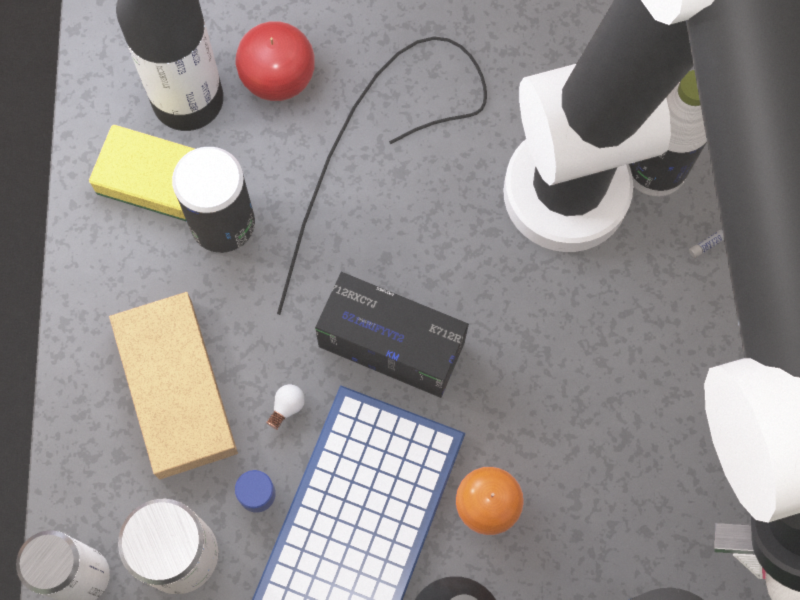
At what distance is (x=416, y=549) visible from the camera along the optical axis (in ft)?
3.98

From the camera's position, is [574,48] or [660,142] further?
[574,48]

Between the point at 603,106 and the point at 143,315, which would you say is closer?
the point at 603,106

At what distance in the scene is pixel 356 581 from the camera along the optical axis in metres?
1.20

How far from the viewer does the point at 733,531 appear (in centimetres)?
90.8

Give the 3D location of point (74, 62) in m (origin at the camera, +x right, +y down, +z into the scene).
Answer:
(-0.345, -0.251, 1.372)

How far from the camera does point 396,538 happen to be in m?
1.21

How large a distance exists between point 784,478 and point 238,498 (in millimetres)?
604

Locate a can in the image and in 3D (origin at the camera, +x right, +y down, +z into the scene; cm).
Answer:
[62,567], at (-28.3, 22.4, 108.6)

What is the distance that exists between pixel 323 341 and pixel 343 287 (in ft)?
0.20

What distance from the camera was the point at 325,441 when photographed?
4.071 ft

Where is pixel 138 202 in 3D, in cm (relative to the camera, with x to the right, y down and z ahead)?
(-26.4, -9.8, 130.9)

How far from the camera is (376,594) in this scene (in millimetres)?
1196

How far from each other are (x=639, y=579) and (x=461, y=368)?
262mm

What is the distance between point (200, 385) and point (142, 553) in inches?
7.30

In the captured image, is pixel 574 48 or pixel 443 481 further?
pixel 574 48

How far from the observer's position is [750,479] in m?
0.78

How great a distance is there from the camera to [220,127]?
1.35 meters
